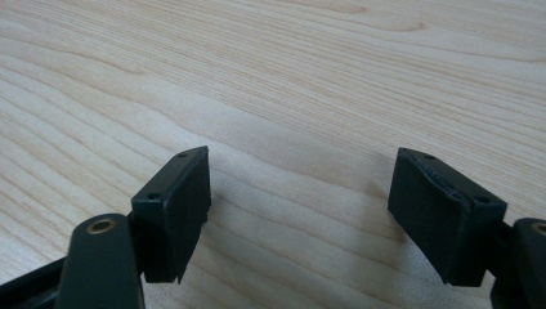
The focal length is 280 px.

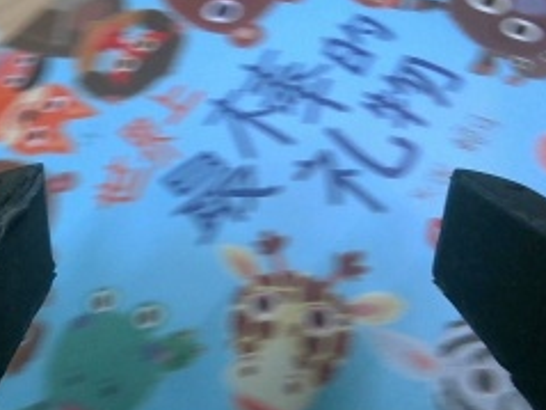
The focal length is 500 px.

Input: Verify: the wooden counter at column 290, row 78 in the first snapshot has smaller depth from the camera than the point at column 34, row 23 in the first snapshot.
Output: Yes
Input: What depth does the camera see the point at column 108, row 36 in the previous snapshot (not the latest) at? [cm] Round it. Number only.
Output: 15
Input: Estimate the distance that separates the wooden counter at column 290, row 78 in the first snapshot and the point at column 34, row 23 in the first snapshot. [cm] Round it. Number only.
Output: 15
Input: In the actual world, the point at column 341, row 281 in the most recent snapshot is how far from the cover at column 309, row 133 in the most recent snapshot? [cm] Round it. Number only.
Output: 6
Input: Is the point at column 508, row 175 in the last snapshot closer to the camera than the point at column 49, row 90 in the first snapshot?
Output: No
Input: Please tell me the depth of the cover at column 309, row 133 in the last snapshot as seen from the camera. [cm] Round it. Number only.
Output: 18
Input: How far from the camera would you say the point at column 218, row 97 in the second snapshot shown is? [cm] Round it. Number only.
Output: 19
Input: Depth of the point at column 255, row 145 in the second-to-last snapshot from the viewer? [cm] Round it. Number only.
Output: 12
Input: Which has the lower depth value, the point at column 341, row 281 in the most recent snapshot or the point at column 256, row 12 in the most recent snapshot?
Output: point at column 341, row 281 in the most recent snapshot
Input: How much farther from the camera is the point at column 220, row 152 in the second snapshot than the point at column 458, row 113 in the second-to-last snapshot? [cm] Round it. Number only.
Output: 5
